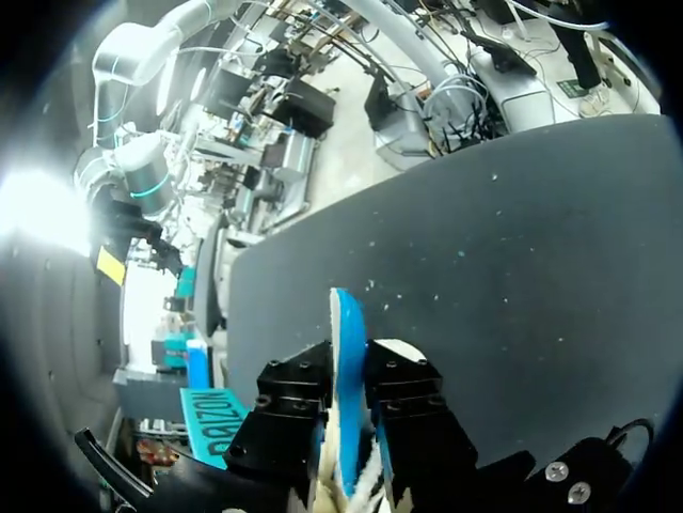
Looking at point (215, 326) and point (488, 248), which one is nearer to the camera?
point (488, 248)

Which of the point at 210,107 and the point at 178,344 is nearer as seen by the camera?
the point at 178,344

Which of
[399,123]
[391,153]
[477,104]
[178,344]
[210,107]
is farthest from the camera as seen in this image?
[210,107]

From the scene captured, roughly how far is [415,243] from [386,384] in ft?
0.419

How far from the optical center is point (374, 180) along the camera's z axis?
130.7cm

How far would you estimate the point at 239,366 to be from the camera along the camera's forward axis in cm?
46.5

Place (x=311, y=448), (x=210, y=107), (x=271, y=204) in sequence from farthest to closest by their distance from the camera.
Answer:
1. (x=271, y=204)
2. (x=210, y=107)
3. (x=311, y=448)

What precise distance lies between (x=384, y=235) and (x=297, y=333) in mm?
177

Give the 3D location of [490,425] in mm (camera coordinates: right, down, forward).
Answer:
(97, 111, 101)

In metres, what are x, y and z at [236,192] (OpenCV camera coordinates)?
(-1.737, -1.088, 3.074)

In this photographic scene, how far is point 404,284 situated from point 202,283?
152.9cm

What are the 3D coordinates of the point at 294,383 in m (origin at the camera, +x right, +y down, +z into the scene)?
(-0.019, 0.042, 0.070)

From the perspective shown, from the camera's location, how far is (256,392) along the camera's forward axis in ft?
1.215

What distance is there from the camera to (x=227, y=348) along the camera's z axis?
56.6cm

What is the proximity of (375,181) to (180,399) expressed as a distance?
2.036m

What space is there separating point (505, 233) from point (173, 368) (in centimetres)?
206.7

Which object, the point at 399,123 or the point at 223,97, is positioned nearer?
the point at 399,123

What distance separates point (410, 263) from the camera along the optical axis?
179 mm

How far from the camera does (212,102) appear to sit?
142.7 cm

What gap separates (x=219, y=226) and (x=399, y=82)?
1156 mm

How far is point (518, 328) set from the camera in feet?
0.353

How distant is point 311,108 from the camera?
1.681 metres

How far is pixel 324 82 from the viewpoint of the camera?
7.679ft
